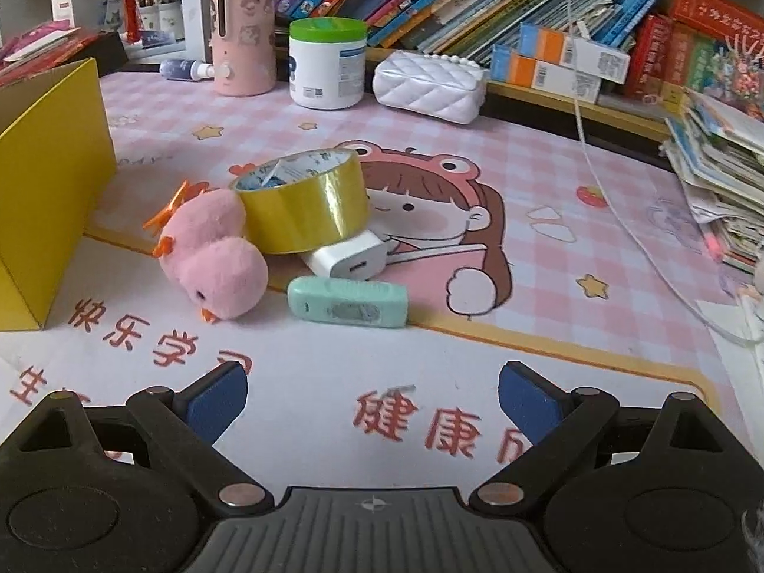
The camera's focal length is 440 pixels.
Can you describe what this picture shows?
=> A two-fingered gripper faces a desk with a pink cartoon mat, where a few small items sit in the middle and books and other things line the back.
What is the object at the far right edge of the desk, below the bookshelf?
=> A stack of papers
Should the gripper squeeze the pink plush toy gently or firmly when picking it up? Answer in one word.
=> Gently
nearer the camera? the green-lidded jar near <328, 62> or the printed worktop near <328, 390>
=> The printed worktop.
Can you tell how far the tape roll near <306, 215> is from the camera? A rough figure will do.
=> Approximately 27cm.
